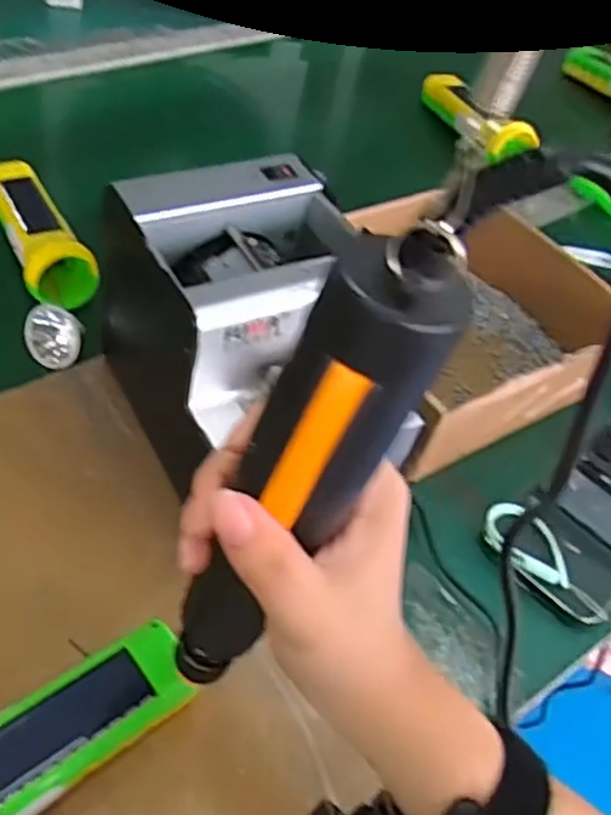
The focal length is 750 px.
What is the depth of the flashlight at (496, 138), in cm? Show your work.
Opposite edges: (426, 76), (536, 147)
Physical span: about 14.2 cm
Apparent span = sqrt((536 - 426)^2 + (147 - 76)^2) = 131 px
Distance = focal length * physical span / apparent span = 750 * 14.2 / 131 = 81.3 cm
